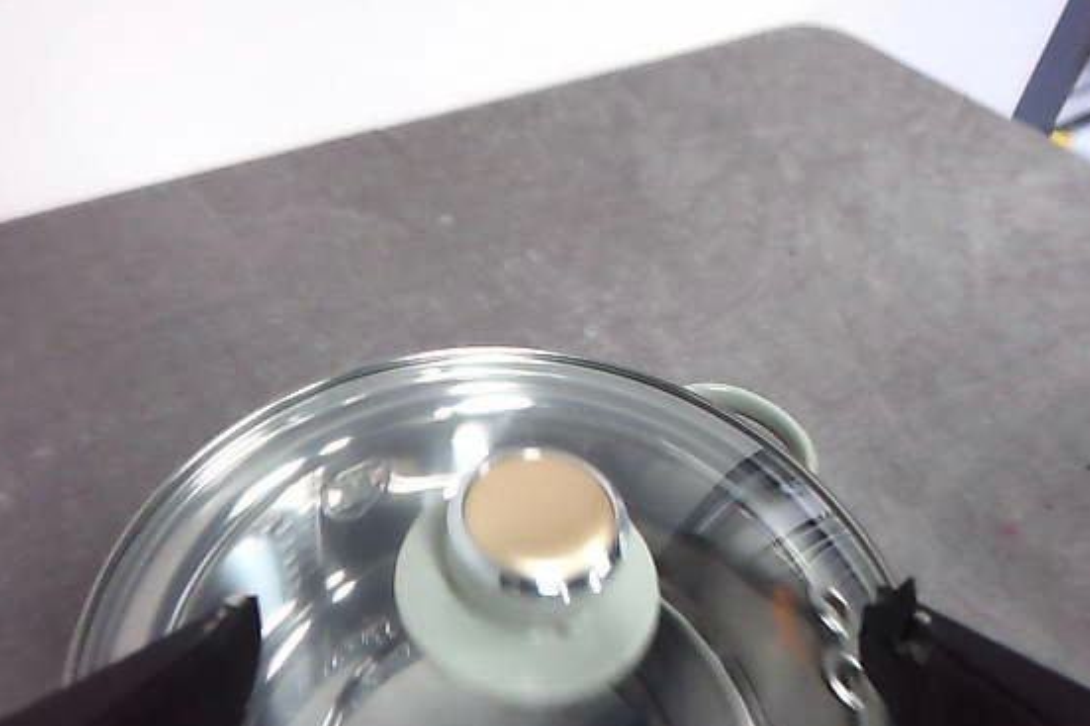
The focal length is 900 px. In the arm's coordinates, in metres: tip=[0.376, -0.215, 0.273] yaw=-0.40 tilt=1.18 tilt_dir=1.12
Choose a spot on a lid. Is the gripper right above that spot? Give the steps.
Lid: pixel (495, 639)
Spot straight below the gripper: below the picture
Error right in the picture ≈ -0.010 m
Error up in the picture ≈ 0.054 m
Picture right, in the arm's axes = (cos(yaw), sin(yaw)) = (cos(-0.40), sin(-0.40)) = (0.921, -0.389)
Picture up, in the arm's axes = (-sin(yaw), cos(yaw)) = (0.389, 0.921)
Move = error right · picture right + error up · picture up = -0.010 · (0.921, -0.389) + 0.054 · (0.389, 0.921) = (0.012, 0.054) m
Target = tip + move = (0.376, -0.215) + (0.012, 0.054) = (0.388, -0.161) m
Length of the move = √(0.012² + 0.054²) = 0.055 m
Lined up (within 0.02 m)? 0.055 ≥ 0.02, so no
